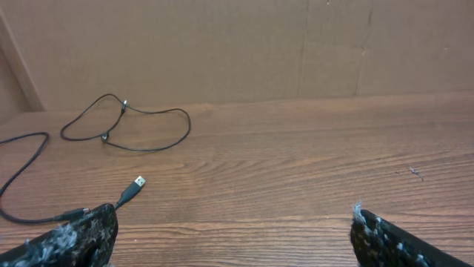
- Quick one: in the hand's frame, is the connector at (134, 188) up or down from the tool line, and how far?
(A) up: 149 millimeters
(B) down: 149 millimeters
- B
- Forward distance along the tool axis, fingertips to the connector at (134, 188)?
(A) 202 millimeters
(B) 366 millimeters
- A
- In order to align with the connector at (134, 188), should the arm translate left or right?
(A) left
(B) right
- A
